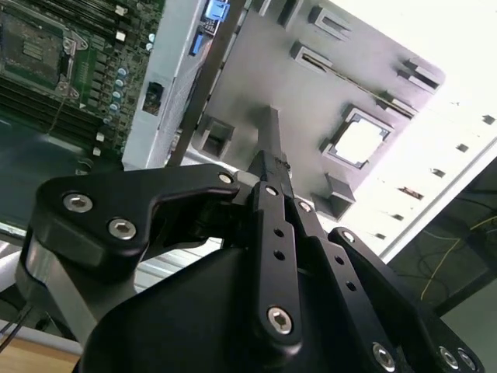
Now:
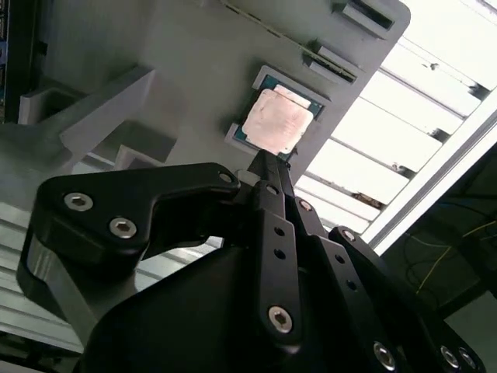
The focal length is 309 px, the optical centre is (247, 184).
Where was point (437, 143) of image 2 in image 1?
[460, 153]
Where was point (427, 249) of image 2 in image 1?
[438, 242]
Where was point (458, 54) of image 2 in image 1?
[474, 97]
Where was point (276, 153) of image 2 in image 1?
[355, 162]
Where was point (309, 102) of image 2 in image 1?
[380, 130]
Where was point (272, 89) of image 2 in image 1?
[358, 122]
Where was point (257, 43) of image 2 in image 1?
[349, 93]
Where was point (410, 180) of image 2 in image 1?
[441, 178]
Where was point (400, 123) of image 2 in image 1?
[436, 141]
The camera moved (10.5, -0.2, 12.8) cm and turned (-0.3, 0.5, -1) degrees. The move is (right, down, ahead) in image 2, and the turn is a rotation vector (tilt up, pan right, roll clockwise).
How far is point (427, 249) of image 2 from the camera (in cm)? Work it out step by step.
Match in image 1: (438, 242)
Lens distortion: small
Without the rotation = (438, 242) rotated by (0.3, -0.5, 1) degrees = (433, 243)
Parallax in x = 433 − 427 = 6 px, too small to triangulate
Depth by eye ≈ 134.1 cm
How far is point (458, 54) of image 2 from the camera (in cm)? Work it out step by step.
Match in image 1: (474, 97)
Lens distortion: small
Without the rotation = (474, 97) rotated by (0.3, -0.5, 1) degrees = (472, 100)
Parallax in y = 100 − 54 = 46 px
Pixels from centre = 100 − 184 = -84 px
Depth = (focal length × move down − pixels from centre × move ahead) / parallax = (309 × (-0.2) − (-84) × 12.8) / 46 = (-61.8 − (-1075.2)) / 46 = 1013.4 / 46 = 22.0 cm
